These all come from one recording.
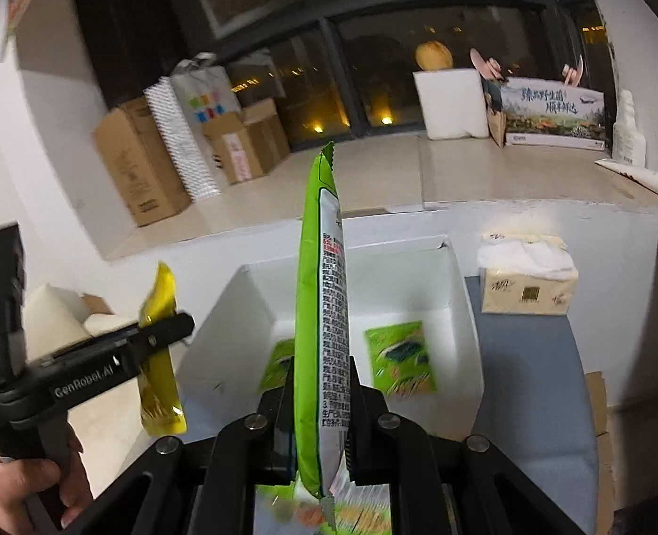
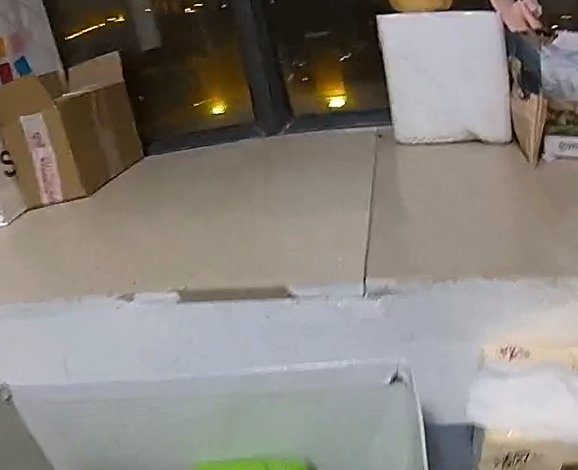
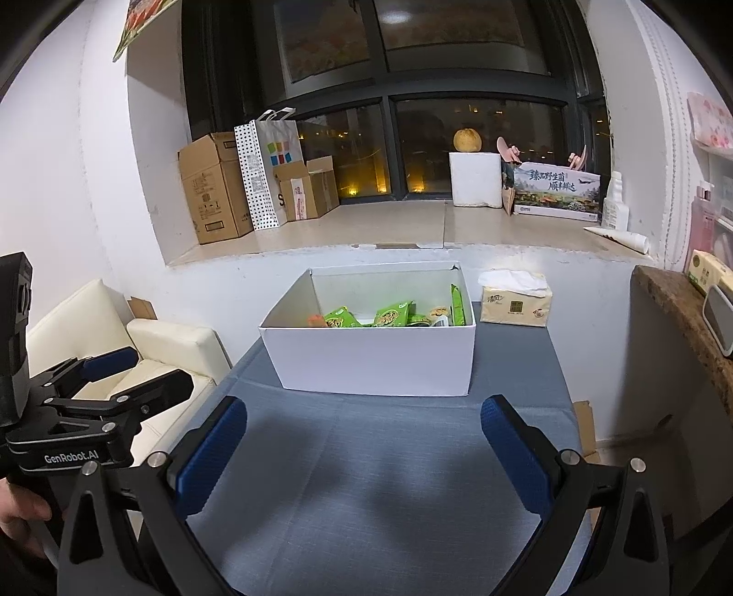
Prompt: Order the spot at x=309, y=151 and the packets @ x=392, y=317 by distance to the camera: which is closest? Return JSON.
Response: {"value": "packets @ x=392, y=317"}

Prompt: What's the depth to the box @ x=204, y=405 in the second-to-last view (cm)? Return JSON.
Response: {"value_cm": 29.0}

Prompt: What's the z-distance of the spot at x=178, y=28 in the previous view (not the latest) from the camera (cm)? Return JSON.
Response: {"value_cm": 83.9}

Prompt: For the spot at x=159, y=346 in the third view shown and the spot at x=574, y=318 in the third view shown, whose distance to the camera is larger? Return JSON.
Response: {"value": "spot at x=159, y=346 in the third view shown"}

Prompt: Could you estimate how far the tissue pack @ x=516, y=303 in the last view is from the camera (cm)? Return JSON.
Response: {"value_cm": 45.1}

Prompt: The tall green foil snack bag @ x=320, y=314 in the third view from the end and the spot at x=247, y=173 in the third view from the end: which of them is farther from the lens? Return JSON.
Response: {"value": "spot at x=247, y=173 in the third view from the end"}

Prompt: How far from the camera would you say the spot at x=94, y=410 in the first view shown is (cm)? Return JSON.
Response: {"value_cm": 70.3}

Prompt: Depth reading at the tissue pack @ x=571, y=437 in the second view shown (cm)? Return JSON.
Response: {"value_cm": 23.9}

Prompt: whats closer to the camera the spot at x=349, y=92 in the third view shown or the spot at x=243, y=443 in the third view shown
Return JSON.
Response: {"value": "spot at x=243, y=443 in the third view shown"}

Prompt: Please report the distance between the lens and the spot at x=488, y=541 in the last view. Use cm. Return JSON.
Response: {"value_cm": 19.3}

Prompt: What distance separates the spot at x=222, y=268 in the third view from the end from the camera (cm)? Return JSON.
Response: {"value_cm": 56.9}

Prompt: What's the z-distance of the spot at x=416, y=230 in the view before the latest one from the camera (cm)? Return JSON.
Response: {"value_cm": 40.4}

